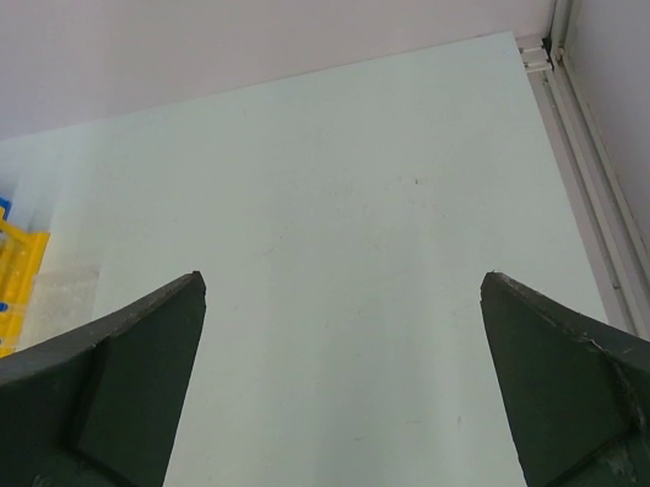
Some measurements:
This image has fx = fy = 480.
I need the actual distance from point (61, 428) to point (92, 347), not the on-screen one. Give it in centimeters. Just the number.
1.5

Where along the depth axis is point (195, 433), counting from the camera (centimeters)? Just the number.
54.6

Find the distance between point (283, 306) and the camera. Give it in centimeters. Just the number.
58.4

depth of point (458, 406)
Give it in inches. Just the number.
19.0

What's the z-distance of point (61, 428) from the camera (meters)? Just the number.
0.078

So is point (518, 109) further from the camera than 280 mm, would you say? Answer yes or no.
yes

